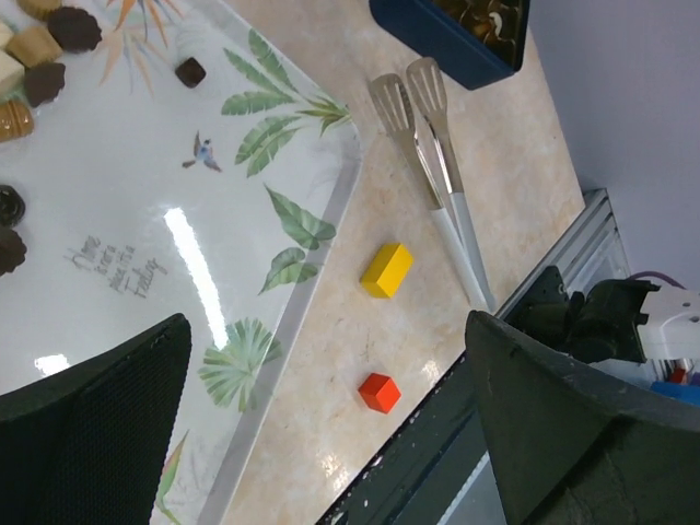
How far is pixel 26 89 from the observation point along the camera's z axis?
27.1cm

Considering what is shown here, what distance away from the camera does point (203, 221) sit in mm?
353

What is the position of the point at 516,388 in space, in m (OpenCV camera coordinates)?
(0.038, 0.029, 0.110)

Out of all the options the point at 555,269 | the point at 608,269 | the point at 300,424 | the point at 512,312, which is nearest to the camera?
the point at 300,424

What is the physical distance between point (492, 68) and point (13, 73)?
44.6 centimetres

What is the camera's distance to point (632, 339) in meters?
0.50

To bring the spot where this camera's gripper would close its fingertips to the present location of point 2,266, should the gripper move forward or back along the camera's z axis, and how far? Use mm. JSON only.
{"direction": "forward", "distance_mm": 106}

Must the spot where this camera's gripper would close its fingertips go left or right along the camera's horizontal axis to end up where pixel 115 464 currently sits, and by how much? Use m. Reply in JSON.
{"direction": "left", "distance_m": 0.041}

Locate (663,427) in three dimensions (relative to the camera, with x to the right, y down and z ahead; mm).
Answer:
(41, 22, 64)

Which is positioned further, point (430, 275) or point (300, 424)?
point (430, 275)

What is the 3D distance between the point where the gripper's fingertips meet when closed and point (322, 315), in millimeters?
282

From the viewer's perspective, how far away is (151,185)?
328 millimetres

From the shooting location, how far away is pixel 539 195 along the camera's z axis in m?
0.67

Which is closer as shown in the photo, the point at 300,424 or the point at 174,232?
the point at 174,232

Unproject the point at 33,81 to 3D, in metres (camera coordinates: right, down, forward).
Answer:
(-0.190, -0.109, 0.272)

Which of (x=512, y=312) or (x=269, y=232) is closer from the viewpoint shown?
(x=269, y=232)

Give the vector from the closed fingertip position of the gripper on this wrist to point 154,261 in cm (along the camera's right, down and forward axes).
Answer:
(-13.1, -2.0, 17.8)

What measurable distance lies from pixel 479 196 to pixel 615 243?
1.200 ft

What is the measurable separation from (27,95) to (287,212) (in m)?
0.20

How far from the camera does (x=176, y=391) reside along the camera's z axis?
133 millimetres

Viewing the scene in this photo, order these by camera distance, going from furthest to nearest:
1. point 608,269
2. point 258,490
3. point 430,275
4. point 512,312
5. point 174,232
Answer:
point 608,269, point 512,312, point 430,275, point 258,490, point 174,232

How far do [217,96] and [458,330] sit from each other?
14.19 inches

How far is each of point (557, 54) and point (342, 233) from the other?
0.51 metres

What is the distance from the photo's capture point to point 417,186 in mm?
514

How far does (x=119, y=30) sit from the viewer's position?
0.32 m

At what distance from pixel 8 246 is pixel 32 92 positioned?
0.10m

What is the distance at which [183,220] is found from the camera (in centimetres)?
34.2
